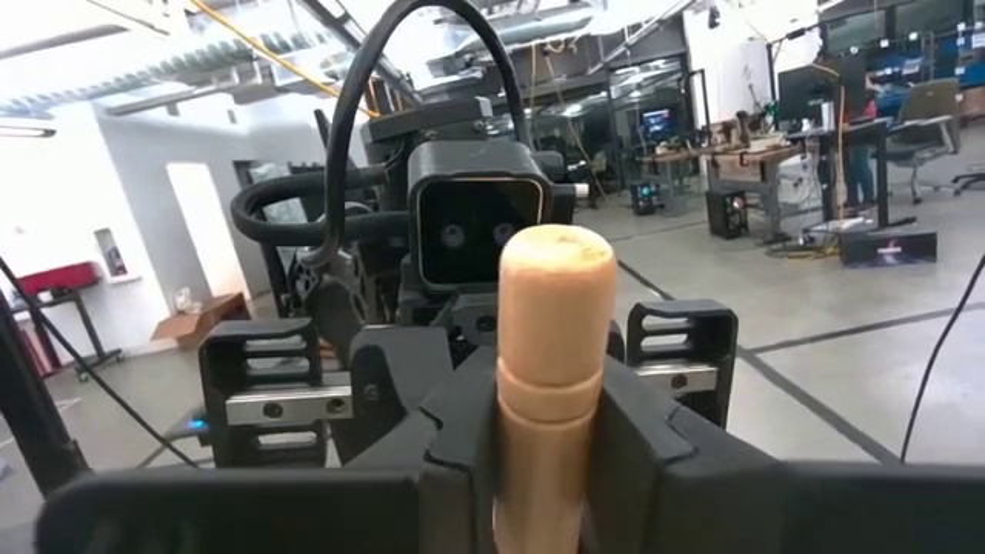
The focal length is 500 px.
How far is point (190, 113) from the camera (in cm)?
560.1
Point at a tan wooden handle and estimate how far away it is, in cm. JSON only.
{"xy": [559, 259], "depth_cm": 7.4}
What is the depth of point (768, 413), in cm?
220.2
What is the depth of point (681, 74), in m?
6.086
